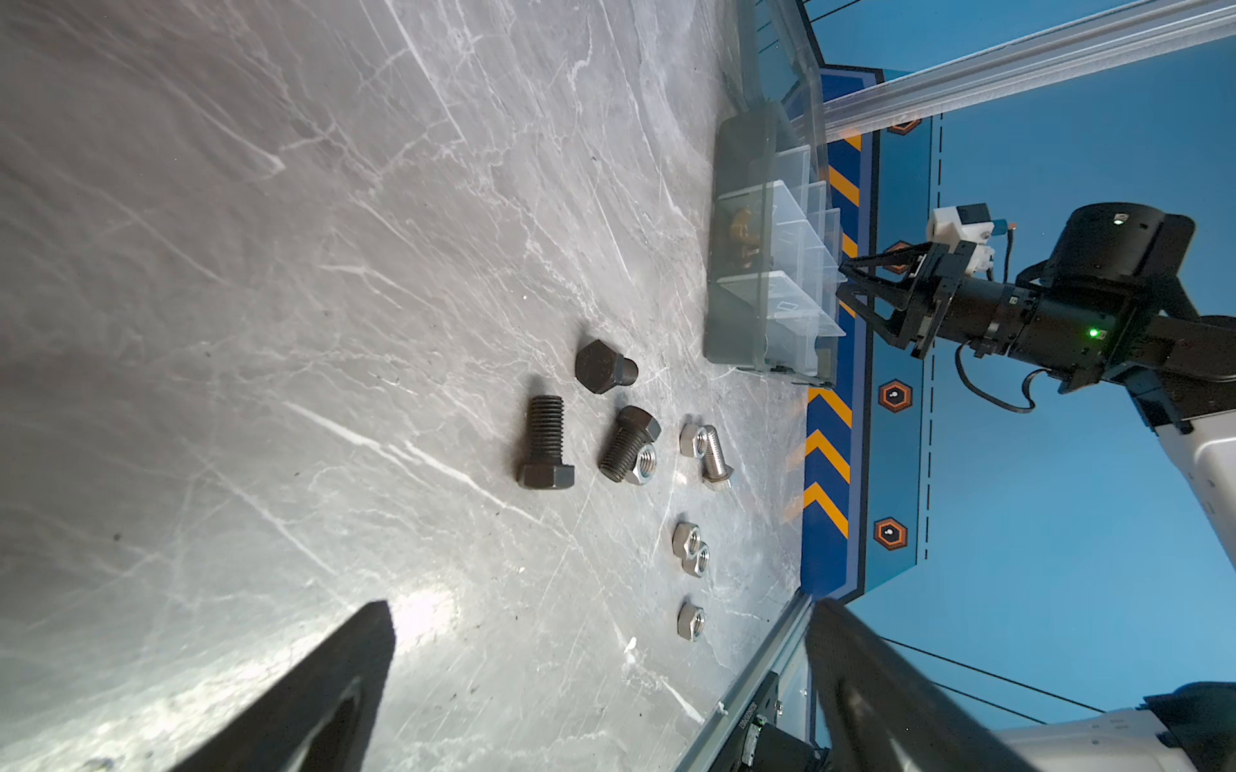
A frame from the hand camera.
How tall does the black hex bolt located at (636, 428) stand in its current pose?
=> 0.023 m.
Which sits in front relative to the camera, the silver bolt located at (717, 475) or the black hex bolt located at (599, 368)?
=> The black hex bolt.
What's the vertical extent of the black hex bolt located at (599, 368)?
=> 0.023 m.
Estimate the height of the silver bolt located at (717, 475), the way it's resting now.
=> 0.018 m.
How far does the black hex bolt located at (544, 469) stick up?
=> 0.024 m.
